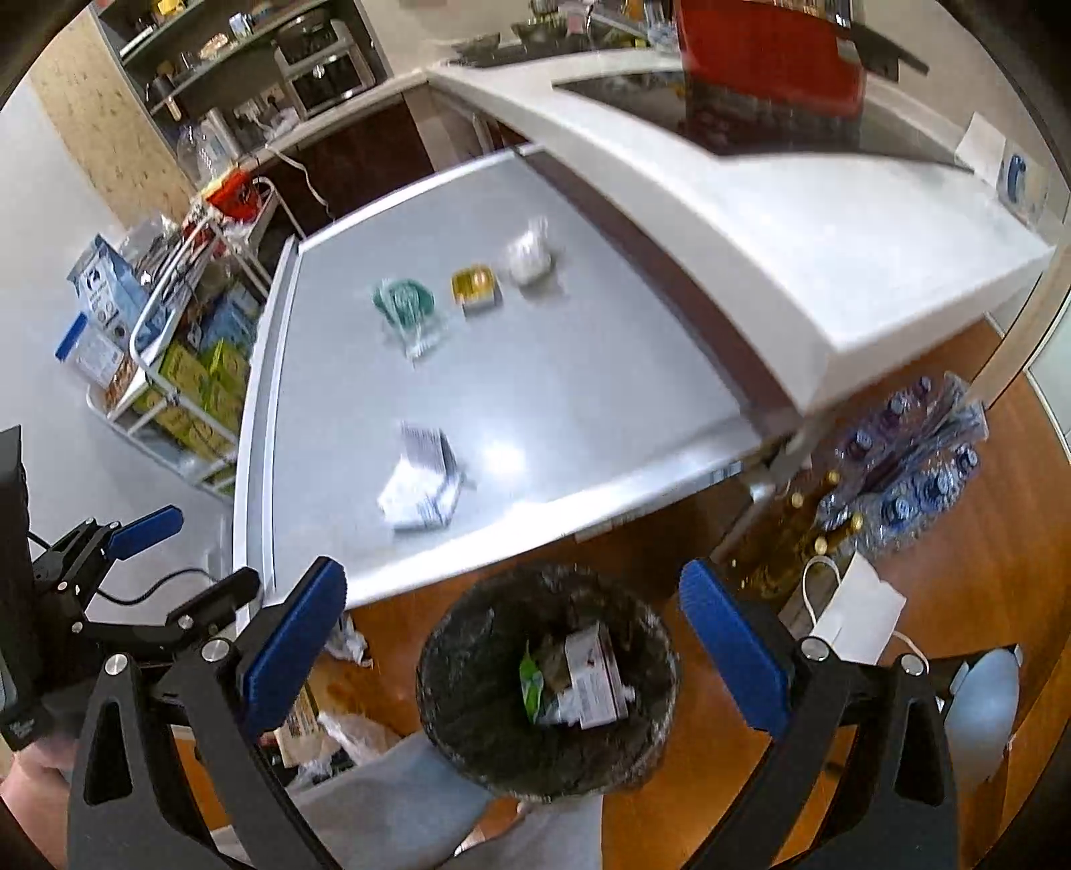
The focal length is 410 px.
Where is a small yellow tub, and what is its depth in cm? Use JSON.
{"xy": [476, 287], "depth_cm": 32.7}
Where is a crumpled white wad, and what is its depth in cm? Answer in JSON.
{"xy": [532, 257], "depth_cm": 30.7}
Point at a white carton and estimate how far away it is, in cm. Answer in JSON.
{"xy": [592, 676], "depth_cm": 49.8}
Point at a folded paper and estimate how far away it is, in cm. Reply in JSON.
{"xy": [422, 485], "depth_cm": 26.2}
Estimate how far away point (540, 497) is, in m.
0.242
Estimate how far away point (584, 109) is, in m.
0.263
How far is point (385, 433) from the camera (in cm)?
29.6
